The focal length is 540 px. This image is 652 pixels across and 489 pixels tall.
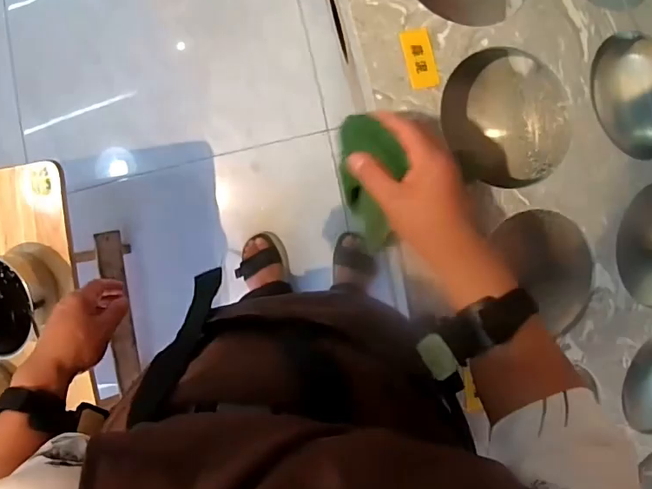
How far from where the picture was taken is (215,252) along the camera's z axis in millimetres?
1299

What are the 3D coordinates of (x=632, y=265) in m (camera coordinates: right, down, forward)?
(0.469, 0.033, 0.717)

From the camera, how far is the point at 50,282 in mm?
768

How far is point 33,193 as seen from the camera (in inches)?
29.68

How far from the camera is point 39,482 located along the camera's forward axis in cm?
18.1

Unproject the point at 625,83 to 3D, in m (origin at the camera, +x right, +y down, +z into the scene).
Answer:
(0.417, -0.216, 0.630)

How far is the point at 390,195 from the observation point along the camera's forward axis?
42.1 cm

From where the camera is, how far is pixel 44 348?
41.9 cm

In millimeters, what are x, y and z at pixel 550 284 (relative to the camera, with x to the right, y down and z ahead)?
(308, 55, 685)

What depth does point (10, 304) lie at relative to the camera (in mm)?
760

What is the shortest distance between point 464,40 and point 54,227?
2.125ft

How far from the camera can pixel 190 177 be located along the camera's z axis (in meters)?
1.290

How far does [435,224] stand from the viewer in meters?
0.413
